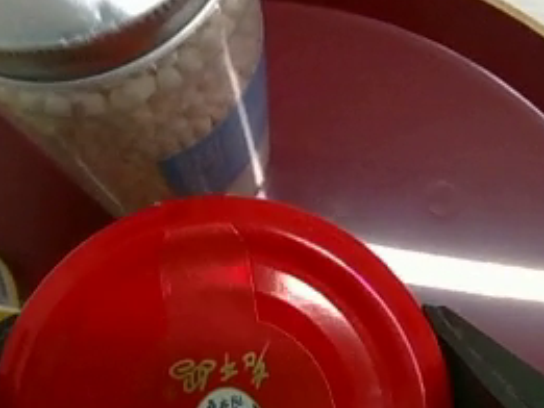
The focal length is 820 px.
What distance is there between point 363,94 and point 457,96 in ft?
0.098

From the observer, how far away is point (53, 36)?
0.113 m

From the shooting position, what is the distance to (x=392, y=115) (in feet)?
0.867

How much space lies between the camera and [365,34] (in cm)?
26.9

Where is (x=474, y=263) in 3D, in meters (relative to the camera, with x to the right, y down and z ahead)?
(0.063, 0.018, 0.255)

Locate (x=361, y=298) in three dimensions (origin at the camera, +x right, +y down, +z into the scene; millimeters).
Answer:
(12, 13, 114)

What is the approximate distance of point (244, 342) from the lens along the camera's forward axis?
0.111m

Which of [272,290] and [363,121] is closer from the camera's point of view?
[272,290]

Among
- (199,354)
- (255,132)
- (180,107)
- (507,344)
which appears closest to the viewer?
(199,354)

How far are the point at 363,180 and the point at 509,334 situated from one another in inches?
2.57

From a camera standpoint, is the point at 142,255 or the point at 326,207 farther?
the point at 326,207

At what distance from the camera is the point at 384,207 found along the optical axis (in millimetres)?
259

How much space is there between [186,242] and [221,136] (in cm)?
6.3

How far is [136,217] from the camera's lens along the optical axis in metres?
0.118

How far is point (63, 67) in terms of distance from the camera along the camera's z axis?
118 mm

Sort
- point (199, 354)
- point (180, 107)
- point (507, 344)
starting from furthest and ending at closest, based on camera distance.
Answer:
point (507, 344)
point (180, 107)
point (199, 354)

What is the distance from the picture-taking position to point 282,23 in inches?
10.63

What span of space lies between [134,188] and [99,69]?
0.064 meters

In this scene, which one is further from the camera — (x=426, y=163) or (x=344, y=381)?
(x=426, y=163)

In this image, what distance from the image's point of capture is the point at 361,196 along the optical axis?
25.9cm

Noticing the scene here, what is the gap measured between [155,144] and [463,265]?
0.132 m

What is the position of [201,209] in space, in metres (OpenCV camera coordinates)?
(-0.010, 0.001, 0.117)
